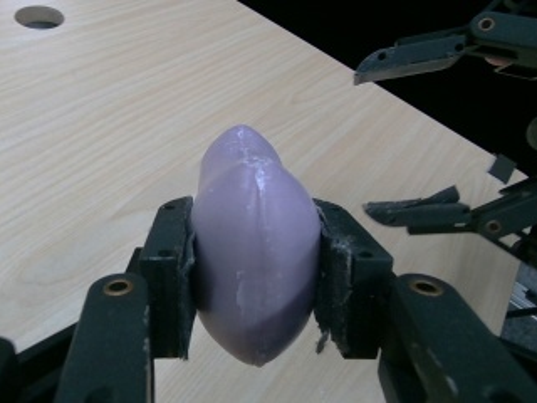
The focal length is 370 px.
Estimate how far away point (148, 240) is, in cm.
8.1
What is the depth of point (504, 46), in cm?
14.0
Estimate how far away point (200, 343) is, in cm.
22.0
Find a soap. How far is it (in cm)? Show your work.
Location: (255, 222)
Endpoints: (195, 245), (318, 245)
Size in the image = 318 − 195 = 123 px
Real size ≈ 2.8 cm
Depth = focal length × real size / size in the image = 370 × 2.8 / 123 = 8.4 cm
